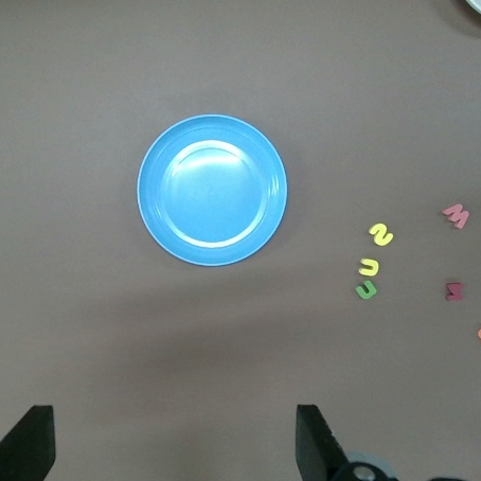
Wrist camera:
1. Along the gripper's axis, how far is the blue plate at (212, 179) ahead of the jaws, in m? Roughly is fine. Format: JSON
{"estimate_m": 0.40}
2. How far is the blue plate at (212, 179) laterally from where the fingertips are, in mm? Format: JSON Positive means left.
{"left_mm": -23}
